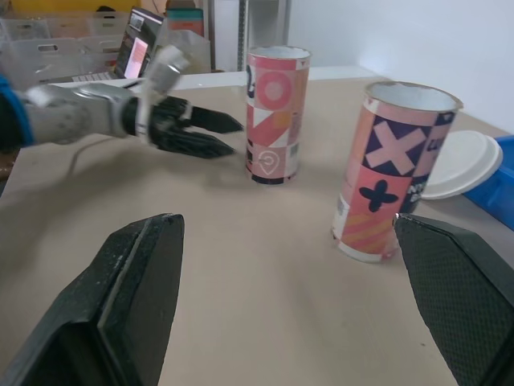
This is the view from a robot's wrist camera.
(1) What's the cross-marked tube at [389, 169]'s width?
Solution: 0.063 m
(2) What's the span of the cross-marked tube at [389, 169] along its longest direction?
Solution: 0.155 m
